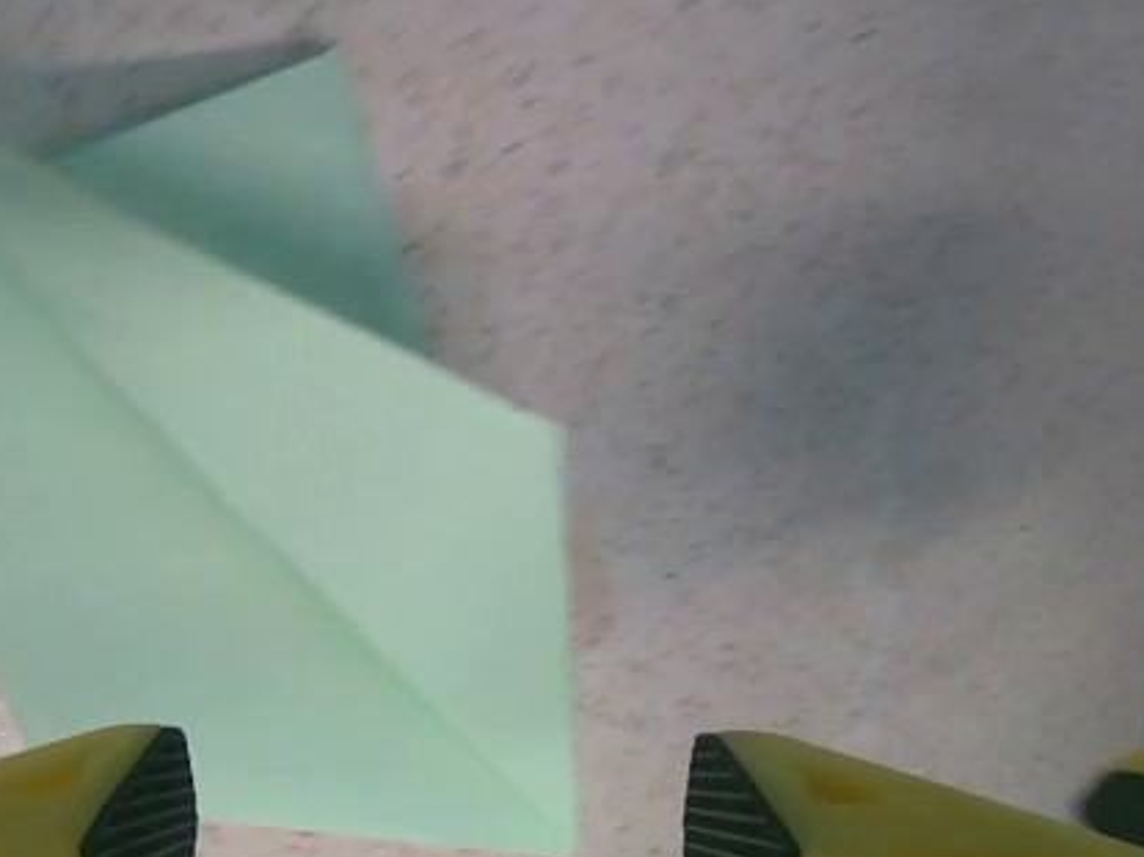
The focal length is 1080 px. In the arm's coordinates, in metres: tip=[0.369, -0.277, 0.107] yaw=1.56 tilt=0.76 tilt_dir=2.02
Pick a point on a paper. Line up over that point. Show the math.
Paper: at (208, 508)
Spot straight below the gripper: (41, 528)
Gap right in the picture ≈ 0.029 m
Gap up in the picture ≈ -0.002 m
Picture right, in the arm's axes = (cos(yaw), sin(yaw)) = (cos(1.56), sin(1.56)) = (0.011, 1.000)
Picture up, in the arm's axes = (-sin(yaw), cos(yaw)) = (-1.000, 0.011)
Move = gap right * picture right + gap up * picture up = 0.029 * (0.011, 1.000) + (-0.002) * (-1.000, 0.011) = (0.002, 0.029) m
New position = tip + move = (0.369, -0.277) + (0.002, 0.029) = (0.371, -0.248) m
Length of the move = sqrt(0.002^2 + 0.029^2) = 0.029 m
Lined up already (within 0.02 m)? 0.029 >= 0.02, so no
